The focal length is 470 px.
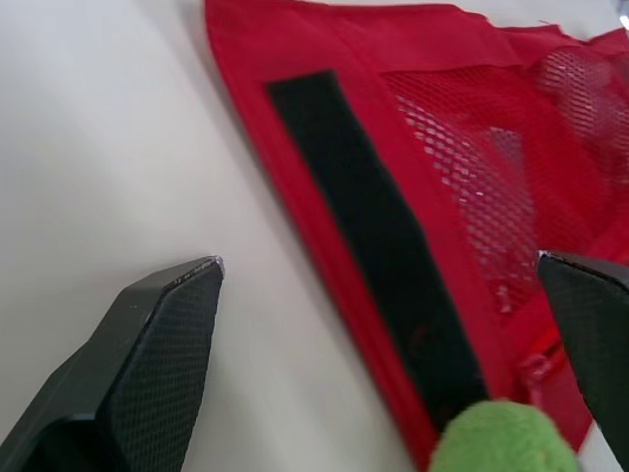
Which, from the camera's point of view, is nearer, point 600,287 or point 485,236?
point 600,287

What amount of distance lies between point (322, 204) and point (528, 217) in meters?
0.083

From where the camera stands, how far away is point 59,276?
0.085 m

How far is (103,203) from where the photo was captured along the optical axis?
0.306 ft

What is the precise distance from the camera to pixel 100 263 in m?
0.089

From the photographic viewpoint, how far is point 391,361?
0.371ft

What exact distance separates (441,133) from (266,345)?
8.9 cm

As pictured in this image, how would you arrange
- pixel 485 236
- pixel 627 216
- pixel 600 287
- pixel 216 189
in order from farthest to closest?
1. pixel 627 216
2. pixel 485 236
3. pixel 216 189
4. pixel 600 287

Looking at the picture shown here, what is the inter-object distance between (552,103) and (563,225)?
0.067 m

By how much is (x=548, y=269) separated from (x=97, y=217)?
92 millimetres

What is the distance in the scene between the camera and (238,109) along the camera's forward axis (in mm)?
116

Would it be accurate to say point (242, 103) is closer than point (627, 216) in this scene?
Yes

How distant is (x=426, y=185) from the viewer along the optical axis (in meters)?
0.127

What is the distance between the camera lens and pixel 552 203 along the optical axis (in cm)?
17.4

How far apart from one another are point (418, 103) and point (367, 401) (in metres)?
0.093

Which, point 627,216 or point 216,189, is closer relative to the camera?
point 216,189

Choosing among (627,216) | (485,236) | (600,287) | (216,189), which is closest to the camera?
(600,287)

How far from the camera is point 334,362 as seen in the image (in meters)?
0.108

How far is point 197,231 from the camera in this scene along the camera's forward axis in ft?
0.334

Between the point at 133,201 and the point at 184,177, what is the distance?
13mm

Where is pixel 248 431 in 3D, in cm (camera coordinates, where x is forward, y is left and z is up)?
(9.2, 1.3, -3.8)

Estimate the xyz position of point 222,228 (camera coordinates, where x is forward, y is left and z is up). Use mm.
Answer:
(106, 20, 2)

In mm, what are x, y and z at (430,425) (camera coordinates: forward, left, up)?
(111, -28, -46)
